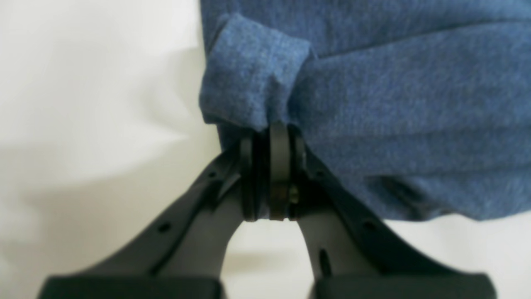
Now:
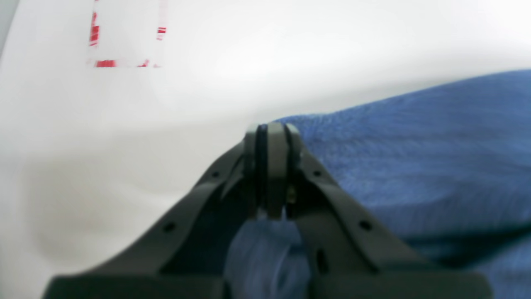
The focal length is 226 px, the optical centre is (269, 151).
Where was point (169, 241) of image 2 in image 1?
on the gripper
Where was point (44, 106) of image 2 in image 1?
out of view
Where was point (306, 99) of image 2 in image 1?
out of view
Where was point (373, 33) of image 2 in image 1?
out of view
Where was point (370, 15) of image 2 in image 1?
out of view
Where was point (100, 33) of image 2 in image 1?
out of view
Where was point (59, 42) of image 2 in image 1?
out of view
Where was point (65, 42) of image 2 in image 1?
out of view
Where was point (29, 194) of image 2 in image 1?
out of view
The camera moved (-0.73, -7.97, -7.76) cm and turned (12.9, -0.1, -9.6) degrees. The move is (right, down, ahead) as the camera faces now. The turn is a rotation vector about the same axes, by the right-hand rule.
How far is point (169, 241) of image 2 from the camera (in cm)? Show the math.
In image 1: it moves with the camera, so can't triangulate
Depth by eye ≈ 5.7 cm
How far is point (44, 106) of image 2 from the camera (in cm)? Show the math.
In image 1: out of view, so can't triangulate
Depth by eye ≈ 25.0 cm
